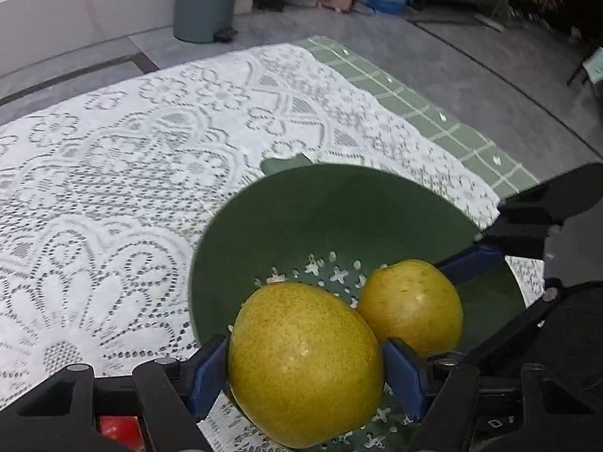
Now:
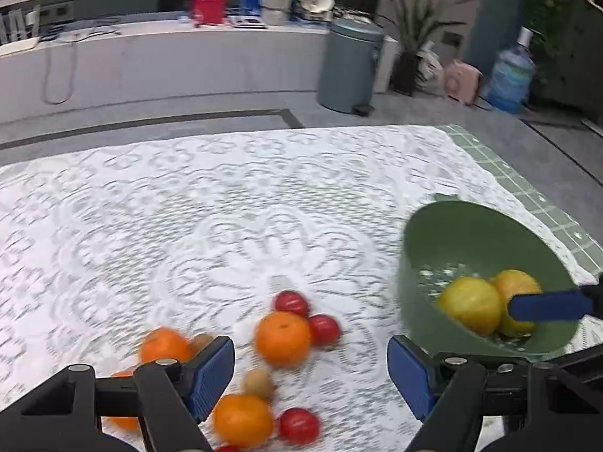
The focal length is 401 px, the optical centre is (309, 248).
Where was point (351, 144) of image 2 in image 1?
[171, 91]
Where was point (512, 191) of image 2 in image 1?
[400, 114]
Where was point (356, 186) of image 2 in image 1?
[170, 156]
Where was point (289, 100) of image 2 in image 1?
[142, 42]
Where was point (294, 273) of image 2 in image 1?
[79, 332]
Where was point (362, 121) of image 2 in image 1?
[225, 48]
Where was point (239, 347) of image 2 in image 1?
out of view
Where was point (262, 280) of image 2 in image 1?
[38, 356]
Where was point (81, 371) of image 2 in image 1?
on the gripper
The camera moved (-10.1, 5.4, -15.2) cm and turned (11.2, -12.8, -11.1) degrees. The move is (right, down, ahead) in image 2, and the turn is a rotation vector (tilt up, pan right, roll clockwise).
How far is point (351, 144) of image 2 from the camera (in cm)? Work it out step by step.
Match in image 1: (171, 91)
Lens distortion: too large to triangulate
Estimated depth ≈ 64.0 cm
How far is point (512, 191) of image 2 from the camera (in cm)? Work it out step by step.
Match in image 1: (400, 114)
Lens distortion: too large to triangulate
Estimated depth ≈ 63.1 cm
